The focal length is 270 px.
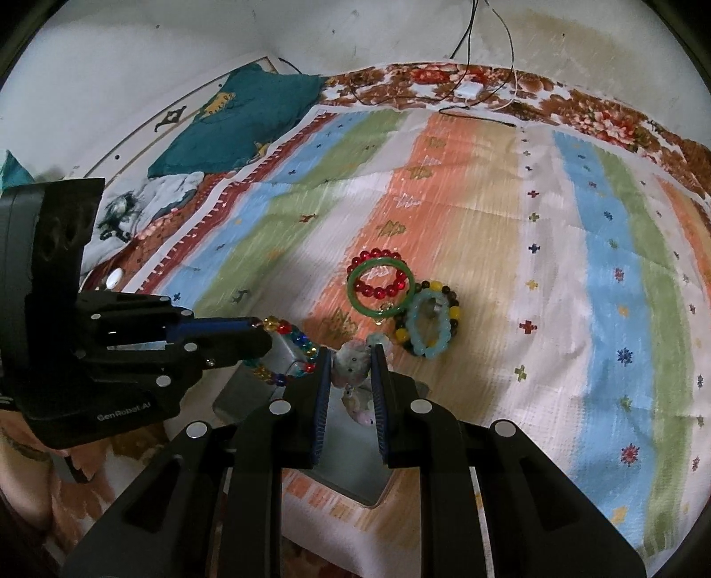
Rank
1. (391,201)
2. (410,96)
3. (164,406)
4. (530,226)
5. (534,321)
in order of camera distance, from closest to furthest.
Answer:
(164,406)
(534,321)
(530,226)
(391,201)
(410,96)

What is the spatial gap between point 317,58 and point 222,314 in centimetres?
116.9

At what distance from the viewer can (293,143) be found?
0.621 metres

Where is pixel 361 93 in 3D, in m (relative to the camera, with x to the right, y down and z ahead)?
(0.023, -0.655, 0.733)

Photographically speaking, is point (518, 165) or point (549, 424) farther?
point (518, 165)

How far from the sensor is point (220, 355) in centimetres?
12.6

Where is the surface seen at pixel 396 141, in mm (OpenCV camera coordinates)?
(88, -313, 506)

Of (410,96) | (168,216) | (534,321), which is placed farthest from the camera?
(410,96)

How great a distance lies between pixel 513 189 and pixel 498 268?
0.557ft

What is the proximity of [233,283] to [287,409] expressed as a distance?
32.0cm

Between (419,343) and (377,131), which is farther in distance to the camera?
(377,131)

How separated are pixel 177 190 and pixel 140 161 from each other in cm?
25.3

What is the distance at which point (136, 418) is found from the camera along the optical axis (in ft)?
0.238

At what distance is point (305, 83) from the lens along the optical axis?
76.2cm

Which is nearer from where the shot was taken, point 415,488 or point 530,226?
point 415,488

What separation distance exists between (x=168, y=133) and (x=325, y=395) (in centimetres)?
100.6

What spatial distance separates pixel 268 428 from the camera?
0.068 metres

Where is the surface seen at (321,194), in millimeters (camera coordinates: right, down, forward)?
(-53, -158, 425)

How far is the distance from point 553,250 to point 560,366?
15.3 centimetres

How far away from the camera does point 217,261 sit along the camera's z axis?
39.4 centimetres

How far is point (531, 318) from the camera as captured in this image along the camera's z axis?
0.241 metres

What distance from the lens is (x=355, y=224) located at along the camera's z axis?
1.240ft

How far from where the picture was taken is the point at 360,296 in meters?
0.303
